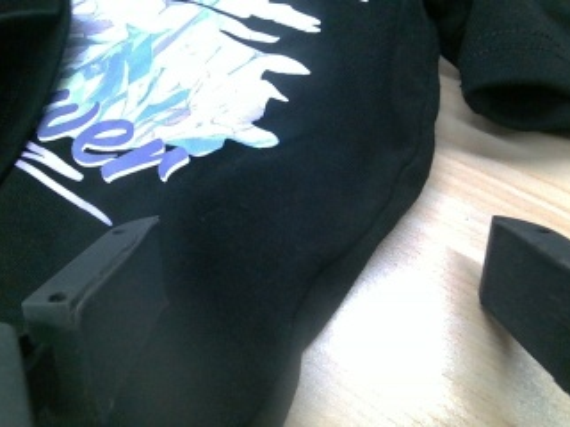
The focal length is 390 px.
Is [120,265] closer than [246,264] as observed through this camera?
Yes

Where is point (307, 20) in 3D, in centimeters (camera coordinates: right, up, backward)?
(0.9, 7.4, -14.8)

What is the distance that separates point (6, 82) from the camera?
13.0cm

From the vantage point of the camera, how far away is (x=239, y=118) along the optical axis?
0.125 meters

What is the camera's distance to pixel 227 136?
0.122 meters

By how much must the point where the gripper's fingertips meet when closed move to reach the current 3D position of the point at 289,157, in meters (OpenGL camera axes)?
(-0.009, 0.023, -0.003)

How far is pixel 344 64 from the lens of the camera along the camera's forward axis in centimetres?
13.5

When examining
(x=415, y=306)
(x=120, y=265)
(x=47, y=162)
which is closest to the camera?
(x=120, y=265)

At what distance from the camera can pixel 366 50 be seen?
5.36 inches

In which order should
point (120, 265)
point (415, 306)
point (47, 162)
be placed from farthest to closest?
point (47, 162), point (415, 306), point (120, 265)

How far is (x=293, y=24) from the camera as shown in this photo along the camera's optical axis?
148mm

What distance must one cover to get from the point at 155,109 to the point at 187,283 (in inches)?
2.53

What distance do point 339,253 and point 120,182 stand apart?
6.8cm

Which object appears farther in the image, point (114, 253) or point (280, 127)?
point (280, 127)

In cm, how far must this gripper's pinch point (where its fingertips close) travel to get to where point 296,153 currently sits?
2.5

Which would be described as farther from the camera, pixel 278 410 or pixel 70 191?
pixel 70 191

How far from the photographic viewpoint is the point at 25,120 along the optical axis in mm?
126

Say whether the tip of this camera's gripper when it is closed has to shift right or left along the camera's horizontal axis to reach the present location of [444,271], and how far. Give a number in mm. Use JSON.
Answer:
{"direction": "right", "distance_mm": 33}

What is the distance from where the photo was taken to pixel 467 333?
0.096m

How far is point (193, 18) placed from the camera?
15.2cm

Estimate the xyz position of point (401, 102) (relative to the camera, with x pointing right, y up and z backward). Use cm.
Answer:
(3.7, 3.5, -12.2)

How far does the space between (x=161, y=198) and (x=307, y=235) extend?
0.044 metres

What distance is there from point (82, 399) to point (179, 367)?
21mm

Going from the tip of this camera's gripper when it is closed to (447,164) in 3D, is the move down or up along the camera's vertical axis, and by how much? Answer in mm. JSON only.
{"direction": "up", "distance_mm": 22}

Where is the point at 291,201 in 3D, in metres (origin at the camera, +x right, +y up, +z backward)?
(0.002, 0.003, -0.107)

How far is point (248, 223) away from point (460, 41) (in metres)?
0.096
